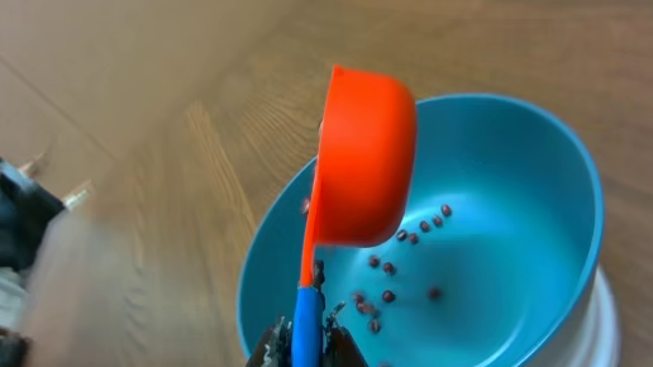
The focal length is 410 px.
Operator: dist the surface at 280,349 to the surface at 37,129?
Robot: 0.971 metres
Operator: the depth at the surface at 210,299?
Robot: 0.389 metres
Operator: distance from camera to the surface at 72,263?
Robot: 0.642 metres
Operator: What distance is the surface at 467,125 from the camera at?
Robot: 0.217 metres
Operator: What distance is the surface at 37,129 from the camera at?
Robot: 0.835 metres
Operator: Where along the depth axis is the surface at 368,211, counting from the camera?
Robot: 0.125 metres
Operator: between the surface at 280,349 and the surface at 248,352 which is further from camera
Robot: the surface at 248,352
